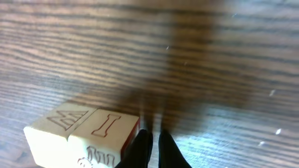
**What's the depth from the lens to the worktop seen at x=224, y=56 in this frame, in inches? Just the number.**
2.8

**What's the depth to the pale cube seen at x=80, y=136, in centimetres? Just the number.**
8.0

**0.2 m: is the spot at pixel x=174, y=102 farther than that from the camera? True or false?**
False

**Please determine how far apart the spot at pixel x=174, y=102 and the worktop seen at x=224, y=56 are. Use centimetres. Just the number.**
3.6

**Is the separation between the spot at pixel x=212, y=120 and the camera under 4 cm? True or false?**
False

